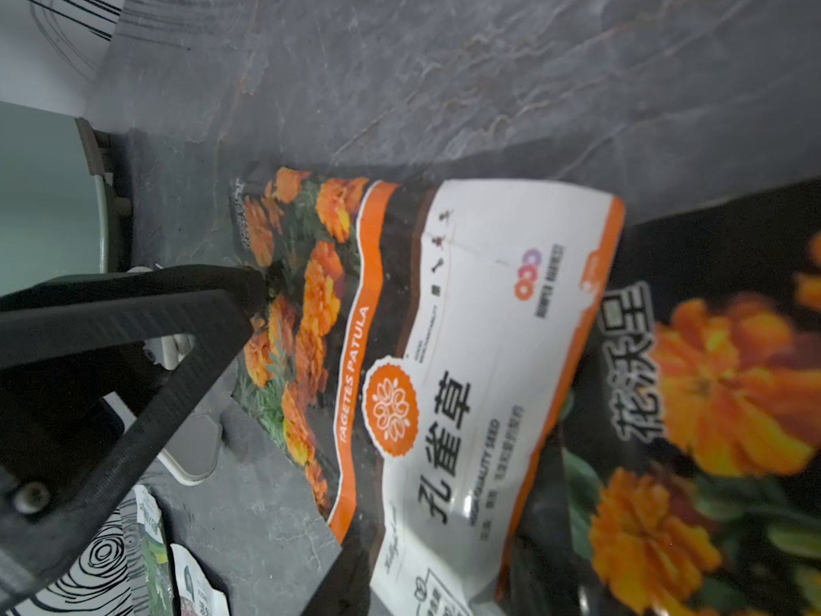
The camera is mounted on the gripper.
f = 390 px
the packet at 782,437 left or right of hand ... Right
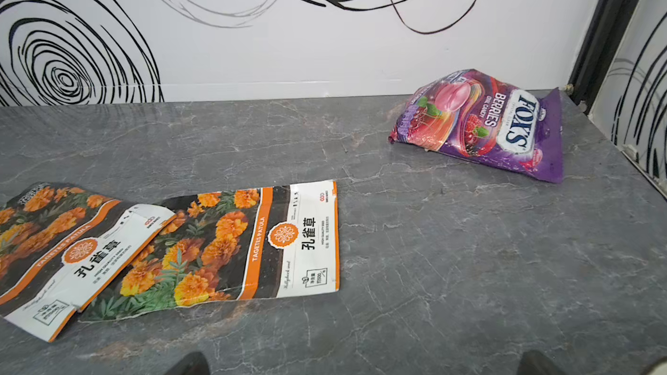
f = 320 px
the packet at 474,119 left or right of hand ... Right
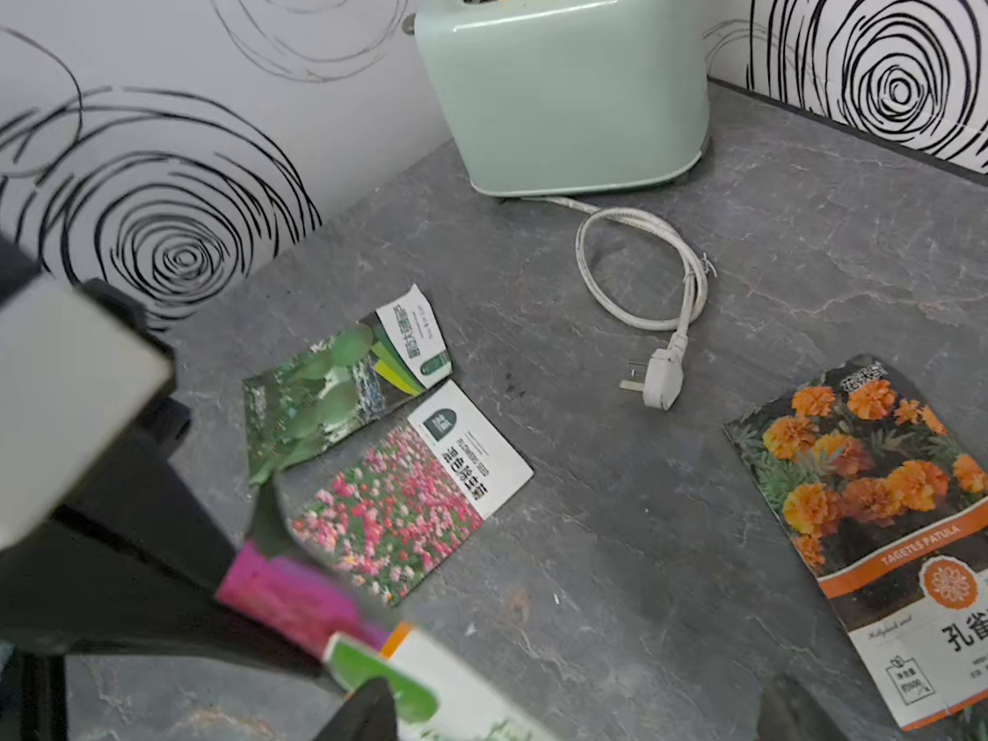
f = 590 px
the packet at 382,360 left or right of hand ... Left
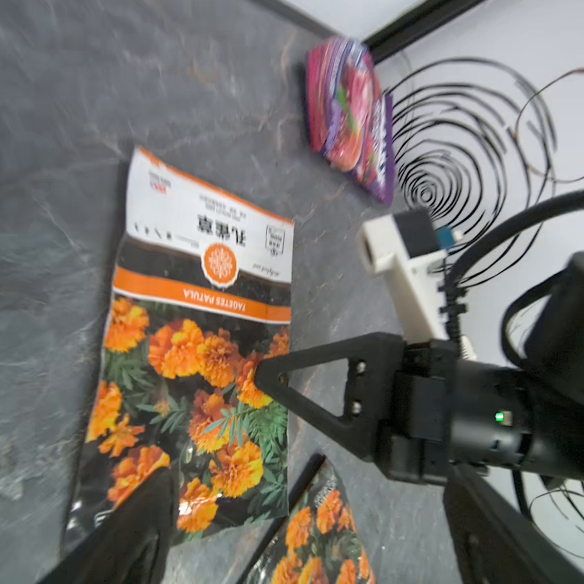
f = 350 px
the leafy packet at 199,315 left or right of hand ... Left
